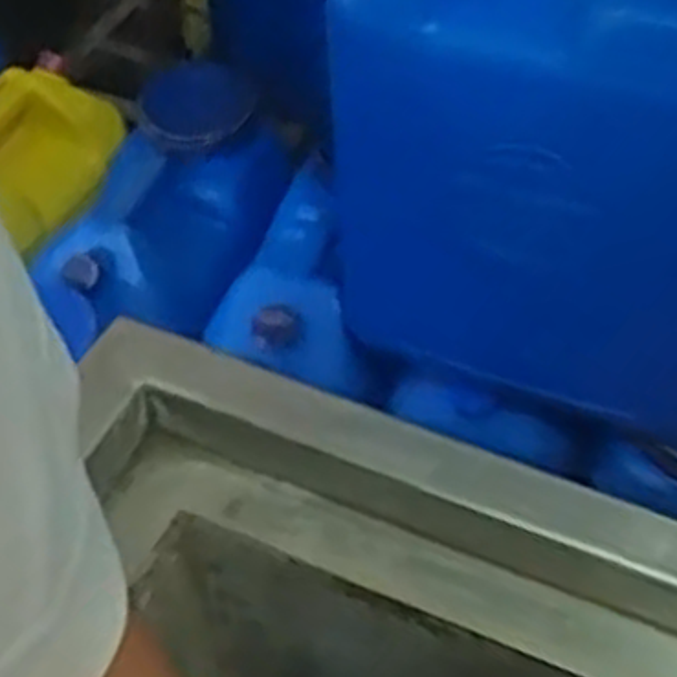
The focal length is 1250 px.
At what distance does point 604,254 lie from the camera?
2.742 ft

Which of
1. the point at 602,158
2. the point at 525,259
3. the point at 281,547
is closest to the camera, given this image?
the point at 281,547

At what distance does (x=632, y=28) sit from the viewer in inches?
29.25

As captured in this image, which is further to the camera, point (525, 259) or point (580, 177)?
point (525, 259)

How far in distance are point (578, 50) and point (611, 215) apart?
116mm

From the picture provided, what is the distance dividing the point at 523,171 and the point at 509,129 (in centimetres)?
3.4

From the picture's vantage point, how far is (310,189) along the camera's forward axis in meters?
1.208

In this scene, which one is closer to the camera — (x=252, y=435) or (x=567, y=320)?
(x=252, y=435)

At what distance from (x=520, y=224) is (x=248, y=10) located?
0.844m

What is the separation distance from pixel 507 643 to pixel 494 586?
2.0 cm

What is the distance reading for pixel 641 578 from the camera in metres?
0.401

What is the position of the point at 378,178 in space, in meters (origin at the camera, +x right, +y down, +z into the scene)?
(0.030, -0.116, 0.907)

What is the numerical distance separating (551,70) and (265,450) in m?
0.388

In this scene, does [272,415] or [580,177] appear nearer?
[272,415]

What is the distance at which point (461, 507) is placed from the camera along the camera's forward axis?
0.418m

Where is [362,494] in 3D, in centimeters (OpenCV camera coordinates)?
(0.8, 5.5, 43.9)

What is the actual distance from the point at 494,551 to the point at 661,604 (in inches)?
2.25

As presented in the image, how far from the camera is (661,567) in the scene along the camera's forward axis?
0.396 metres

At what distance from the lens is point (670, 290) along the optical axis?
0.886 m

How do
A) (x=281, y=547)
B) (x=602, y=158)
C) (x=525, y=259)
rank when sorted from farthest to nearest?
(x=525, y=259) > (x=602, y=158) > (x=281, y=547)

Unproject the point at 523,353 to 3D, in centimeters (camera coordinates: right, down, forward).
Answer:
(14.1, 1.1, 94.2)

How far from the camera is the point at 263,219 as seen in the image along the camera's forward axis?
50.30 inches

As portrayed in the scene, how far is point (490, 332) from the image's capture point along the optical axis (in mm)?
950
